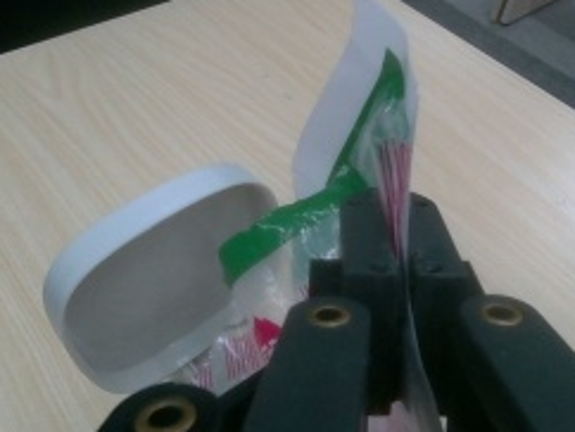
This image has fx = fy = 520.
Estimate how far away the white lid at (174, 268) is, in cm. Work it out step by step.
Physical span ~ 7.2 cm
Opposite edges: (66, 345), (273, 198)
Span in the image = sqrt((273 - 66)**2 + (345 - 198)**2) = 254 px
Depth = focal length * physical span / span in the image = 520 * 7.2 / 254 = 14.7 cm
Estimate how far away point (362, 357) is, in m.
0.062
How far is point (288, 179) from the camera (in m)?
0.386
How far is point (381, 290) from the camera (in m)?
0.080
